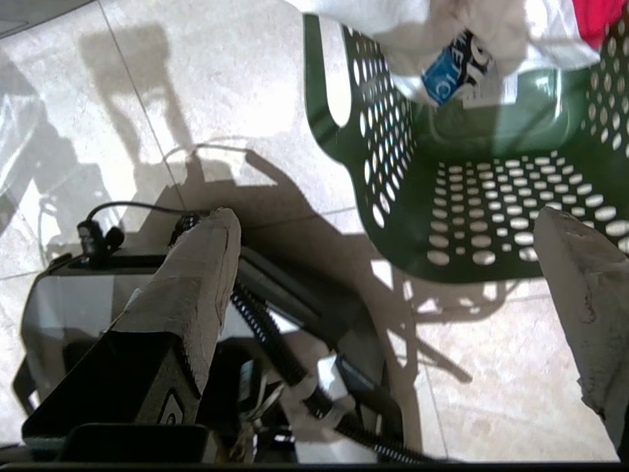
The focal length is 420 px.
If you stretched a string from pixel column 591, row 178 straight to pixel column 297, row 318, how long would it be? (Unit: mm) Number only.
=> 372
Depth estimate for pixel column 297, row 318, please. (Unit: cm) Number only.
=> 50.2
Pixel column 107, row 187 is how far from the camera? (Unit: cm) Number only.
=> 79.8
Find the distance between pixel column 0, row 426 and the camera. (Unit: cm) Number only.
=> 121.5
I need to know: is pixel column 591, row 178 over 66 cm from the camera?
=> no
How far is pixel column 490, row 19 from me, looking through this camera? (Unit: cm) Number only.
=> 43.4
